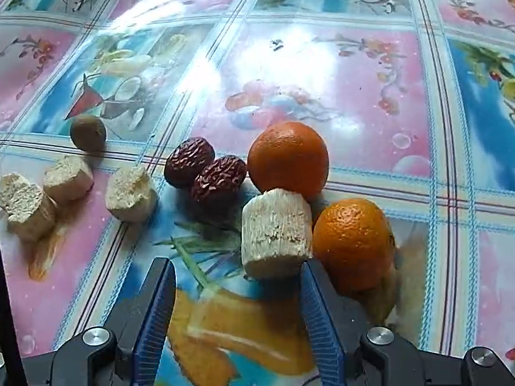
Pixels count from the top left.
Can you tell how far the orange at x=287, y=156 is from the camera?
Approximately 138 millimeters.

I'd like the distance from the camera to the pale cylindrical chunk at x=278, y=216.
Approximately 127 millimeters.

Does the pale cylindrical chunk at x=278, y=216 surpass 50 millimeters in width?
Nope.

